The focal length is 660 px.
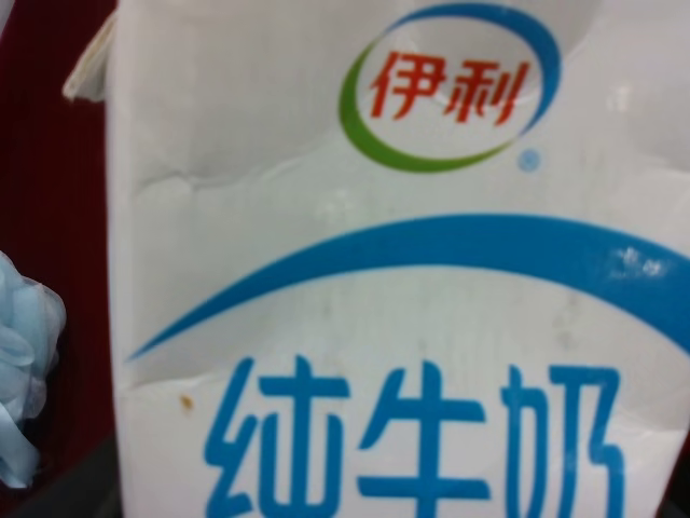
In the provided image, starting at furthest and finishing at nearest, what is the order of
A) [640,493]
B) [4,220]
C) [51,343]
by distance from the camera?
[4,220], [51,343], [640,493]

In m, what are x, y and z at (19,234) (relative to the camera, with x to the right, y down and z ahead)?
(-0.217, -0.017, 0.438)

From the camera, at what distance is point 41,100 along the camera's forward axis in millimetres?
458

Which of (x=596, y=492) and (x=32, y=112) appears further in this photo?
(x=32, y=112)

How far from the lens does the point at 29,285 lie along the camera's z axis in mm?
385

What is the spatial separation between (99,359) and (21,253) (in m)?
0.097

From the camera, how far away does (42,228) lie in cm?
43.4

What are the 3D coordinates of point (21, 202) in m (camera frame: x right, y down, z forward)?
(-0.219, -0.039, 0.444)

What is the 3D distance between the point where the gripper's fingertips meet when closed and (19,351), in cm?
30.5

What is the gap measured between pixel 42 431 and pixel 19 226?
13.6 cm

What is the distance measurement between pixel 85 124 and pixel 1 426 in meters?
0.200

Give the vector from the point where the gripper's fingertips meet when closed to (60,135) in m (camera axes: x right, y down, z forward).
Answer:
(-0.197, -0.112, 0.327)

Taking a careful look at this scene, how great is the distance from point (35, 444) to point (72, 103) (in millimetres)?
223

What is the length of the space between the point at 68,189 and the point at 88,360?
115 millimetres

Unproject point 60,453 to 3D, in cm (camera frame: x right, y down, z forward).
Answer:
(-17.1, 11.5, 39.4)

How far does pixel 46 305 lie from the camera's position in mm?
385

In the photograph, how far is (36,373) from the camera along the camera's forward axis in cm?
37.8

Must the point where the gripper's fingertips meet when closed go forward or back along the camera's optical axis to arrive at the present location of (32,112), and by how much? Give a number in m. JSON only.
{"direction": "forward", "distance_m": 0.338}

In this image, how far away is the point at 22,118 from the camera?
45.9 centimetres

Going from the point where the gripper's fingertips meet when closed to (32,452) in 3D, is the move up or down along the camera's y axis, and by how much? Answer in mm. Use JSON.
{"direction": "down", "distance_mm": 80}

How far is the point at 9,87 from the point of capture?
469mm

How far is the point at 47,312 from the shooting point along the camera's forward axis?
0.384m

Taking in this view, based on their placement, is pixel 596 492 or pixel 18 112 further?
pixel 18 112

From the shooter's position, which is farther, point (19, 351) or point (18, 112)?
point (18, 112)

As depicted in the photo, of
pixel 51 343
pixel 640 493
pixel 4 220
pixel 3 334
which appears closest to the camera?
pixel 640 493

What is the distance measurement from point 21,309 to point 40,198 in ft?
0.328

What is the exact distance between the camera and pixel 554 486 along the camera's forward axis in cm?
7.8
